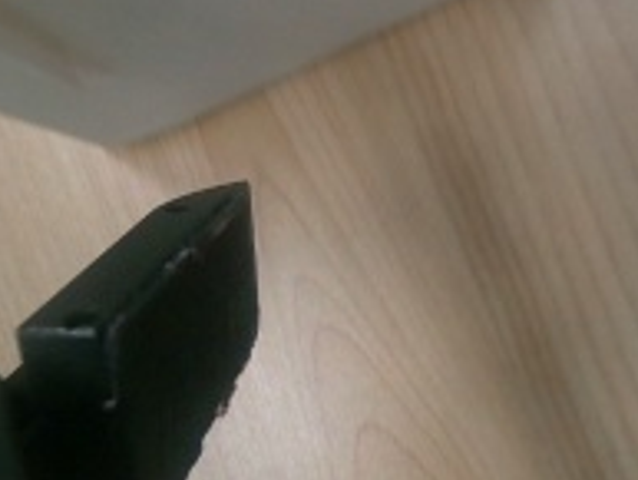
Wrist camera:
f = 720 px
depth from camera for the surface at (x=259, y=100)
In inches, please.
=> 8.4
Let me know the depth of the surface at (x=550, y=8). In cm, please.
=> 20.1
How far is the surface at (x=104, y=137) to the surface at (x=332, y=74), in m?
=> 0.064
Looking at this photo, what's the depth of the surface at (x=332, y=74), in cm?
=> 21.1
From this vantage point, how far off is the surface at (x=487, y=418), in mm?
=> 199
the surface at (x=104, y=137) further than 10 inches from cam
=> no
